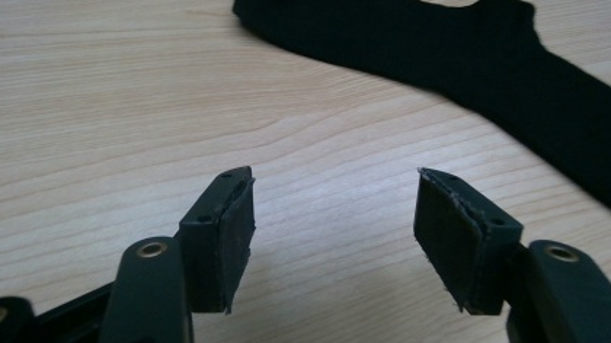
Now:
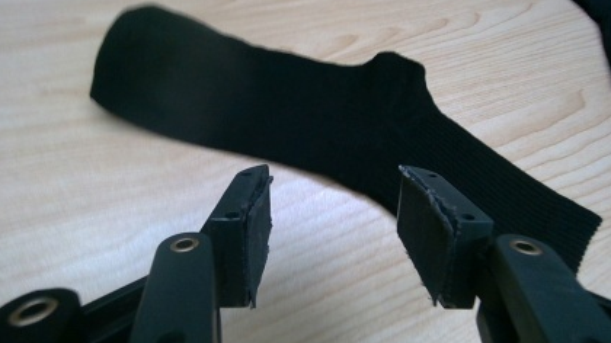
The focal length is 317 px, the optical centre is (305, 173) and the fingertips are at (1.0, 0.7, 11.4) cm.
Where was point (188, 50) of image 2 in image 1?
out of view
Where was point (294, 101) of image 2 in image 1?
[405, 31]
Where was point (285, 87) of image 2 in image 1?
[397, 21]
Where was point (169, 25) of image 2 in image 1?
out of view
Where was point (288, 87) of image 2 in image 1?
[399, 21]
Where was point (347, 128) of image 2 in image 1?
[457, 57]
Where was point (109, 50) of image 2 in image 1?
out of view
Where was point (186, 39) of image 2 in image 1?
out of view
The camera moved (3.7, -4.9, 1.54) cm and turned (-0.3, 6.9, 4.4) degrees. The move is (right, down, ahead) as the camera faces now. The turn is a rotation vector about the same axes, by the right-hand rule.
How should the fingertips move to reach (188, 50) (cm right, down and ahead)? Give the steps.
Same point in image 1: out of view, so can't triangulate
Depth ≈ 18.4 cm
Right of the camera = (x - centre x) · depth / focal length = (188 - 305) · 18.4 / 317 = -6.8 cm
Down from the camera = (y - centre y) · depth / focal length = (50 - 173) · 18.4 / 317 = -7.1 cm
From the fingertips = (right, down, depth) - fingertips = (-6.8, -7.1, 18.4) - (1.0, 0.7, 11.4) = (-7.8, -7.8, 7.0) cm
Between the fingers? no
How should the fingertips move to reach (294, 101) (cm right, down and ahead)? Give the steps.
Same point in image 1: (405, 31)
Lens distortion: small
Without the rotation = (405, 31) rotated by (0.3, -6.9, -4.4) degrees = (354, 27)
Shift in y = 27 - 101 = -74 px
Pixels from centre = 27 - 173 = -146 px
Depth = (focal length · move down - pixels from centre · move ahead) / shift = (317 · (-4.9) - (-146) · 1.54) / (-74) = (-1553.3 - (-224.84)) / (-74) = -1328.46 / (-74) = 18.0 cm
Right of the camera = (x - centre x) · depth / focal length = (294 - 305) · 18.0 / 317 = -0.6 cm
Down from the camera = (y - centre y) · depth / focal length = (101 - 173) · 18.0 / 317 = -4.1 cm
From the fingertips = (right, down, depth) - fingertips = (-0.6, -4.1, 18.0) - (1.0, 0.7, 11.4) = (-1.6, -4.8, 6.6) cm
Between the fingers? no
